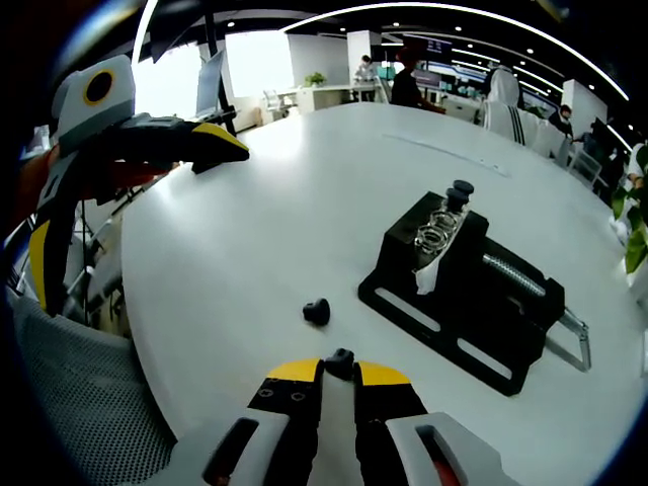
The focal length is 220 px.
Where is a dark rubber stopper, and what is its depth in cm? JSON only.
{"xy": [316, 311], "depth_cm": 13.9}
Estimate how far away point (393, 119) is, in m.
0.573
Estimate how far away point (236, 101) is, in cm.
322.7
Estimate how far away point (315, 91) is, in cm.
293.1
